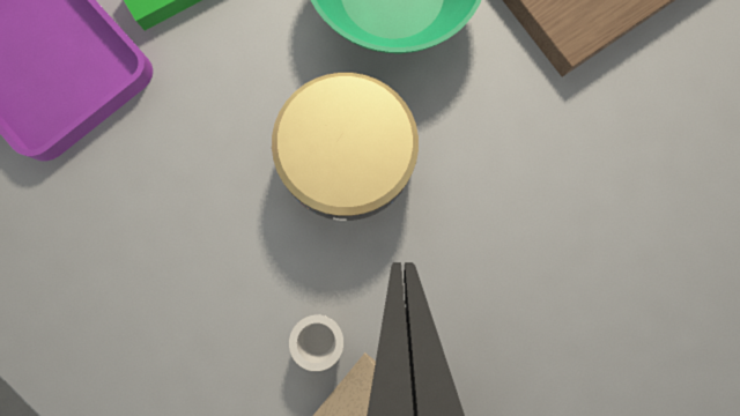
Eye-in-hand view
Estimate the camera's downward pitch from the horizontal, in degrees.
82
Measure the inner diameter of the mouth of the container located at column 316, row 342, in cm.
2.2
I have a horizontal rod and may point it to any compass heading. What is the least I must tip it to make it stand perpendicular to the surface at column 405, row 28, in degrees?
90
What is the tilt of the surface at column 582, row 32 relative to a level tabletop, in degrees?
0
